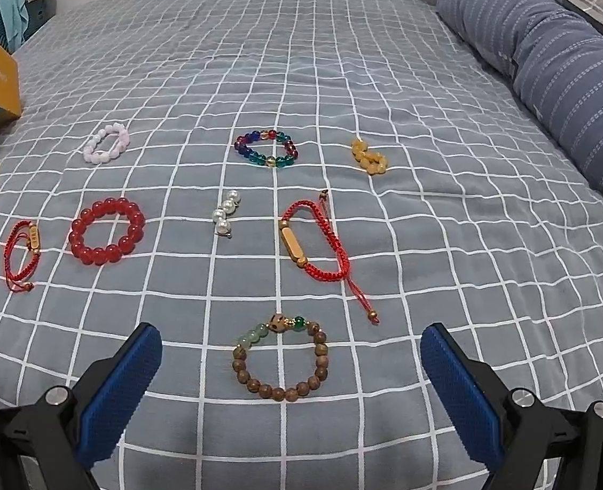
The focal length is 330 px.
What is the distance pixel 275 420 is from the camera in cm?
17.8

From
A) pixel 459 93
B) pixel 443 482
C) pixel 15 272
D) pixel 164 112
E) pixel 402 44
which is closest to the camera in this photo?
pixel 443 482

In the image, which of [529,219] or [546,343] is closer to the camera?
[546,343]

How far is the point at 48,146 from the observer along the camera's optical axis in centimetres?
33.2

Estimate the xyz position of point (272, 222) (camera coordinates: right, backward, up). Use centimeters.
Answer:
(-2.4, -27.4, 1.9)

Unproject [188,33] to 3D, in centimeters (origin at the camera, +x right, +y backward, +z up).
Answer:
(-27.4, -64.8, 51.5)

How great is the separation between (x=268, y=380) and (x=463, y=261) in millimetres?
190

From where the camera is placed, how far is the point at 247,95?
0.426 meters

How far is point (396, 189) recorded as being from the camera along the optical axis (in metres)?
0.313

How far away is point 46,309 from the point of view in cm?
20.4

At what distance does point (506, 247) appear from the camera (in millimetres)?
275

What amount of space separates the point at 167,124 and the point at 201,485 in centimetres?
38.4

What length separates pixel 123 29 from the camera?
27.65 inches

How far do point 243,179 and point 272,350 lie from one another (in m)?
0.167

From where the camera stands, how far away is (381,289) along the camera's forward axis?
9.63 inches

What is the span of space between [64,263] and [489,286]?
36.8 cm

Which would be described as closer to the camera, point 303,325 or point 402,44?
point 303,325
